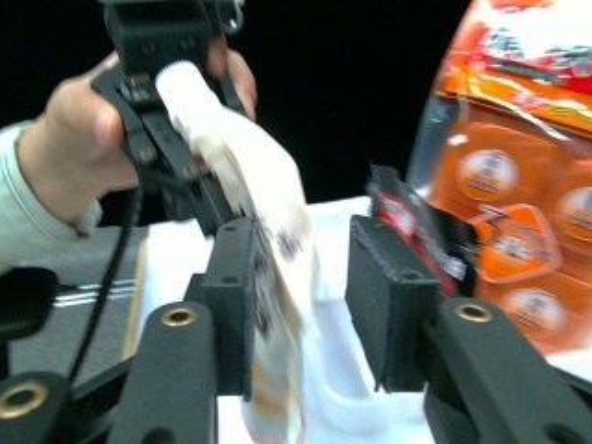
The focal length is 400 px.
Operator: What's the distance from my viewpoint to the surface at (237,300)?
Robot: It's 71 millimeters away.
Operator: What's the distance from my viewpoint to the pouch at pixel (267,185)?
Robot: It's 147 millimeters away.
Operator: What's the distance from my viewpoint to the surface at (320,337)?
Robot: It's 339 millimeters away.
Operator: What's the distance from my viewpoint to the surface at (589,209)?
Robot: It's 270 millimeters away.
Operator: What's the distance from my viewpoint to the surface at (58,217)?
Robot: It's 286 millimeters away.
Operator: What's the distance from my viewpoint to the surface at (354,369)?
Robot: It's 314 millimeters away.
